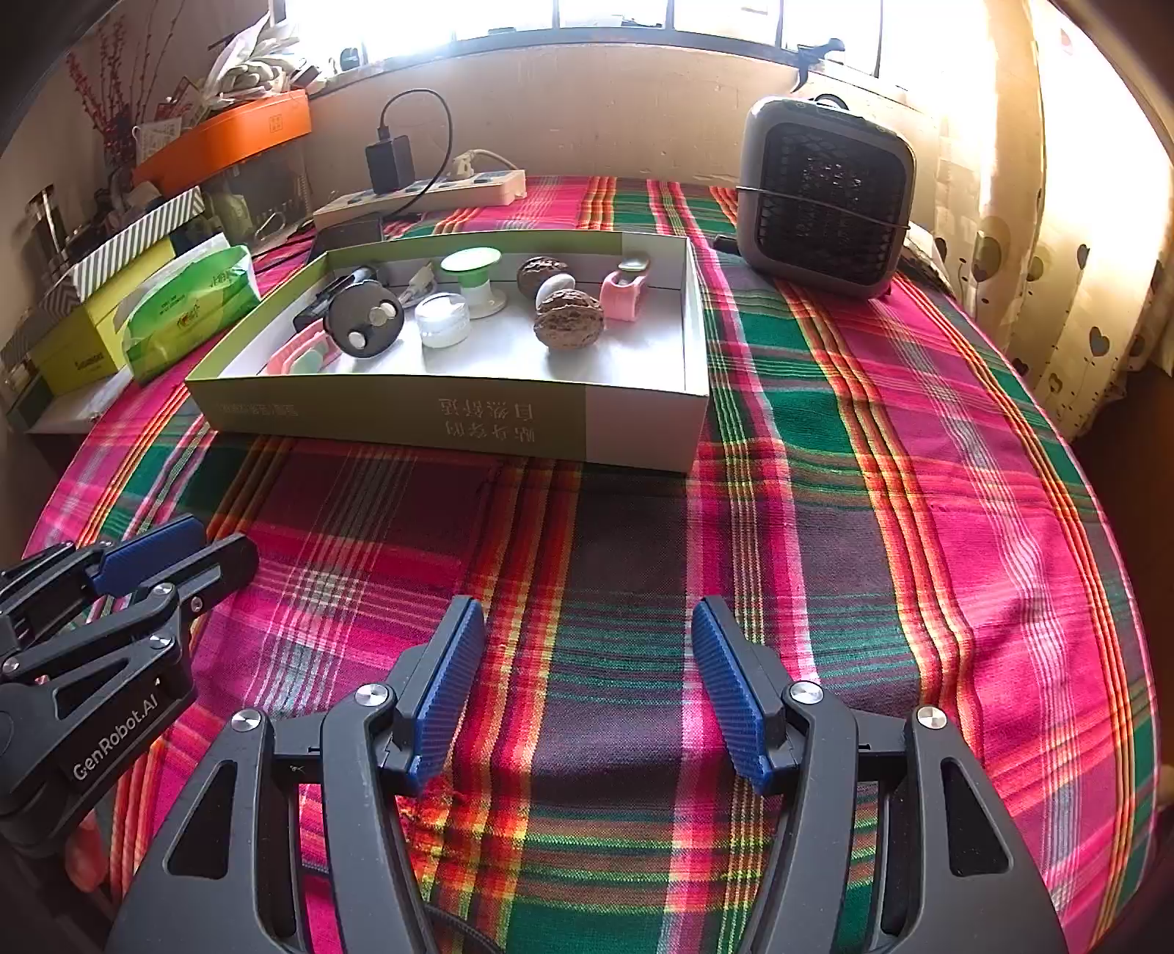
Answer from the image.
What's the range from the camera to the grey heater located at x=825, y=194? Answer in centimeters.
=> 20.5
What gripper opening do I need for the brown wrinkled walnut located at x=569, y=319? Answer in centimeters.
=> 3.0
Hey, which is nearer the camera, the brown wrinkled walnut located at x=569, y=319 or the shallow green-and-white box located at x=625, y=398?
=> shallow green-and-white box
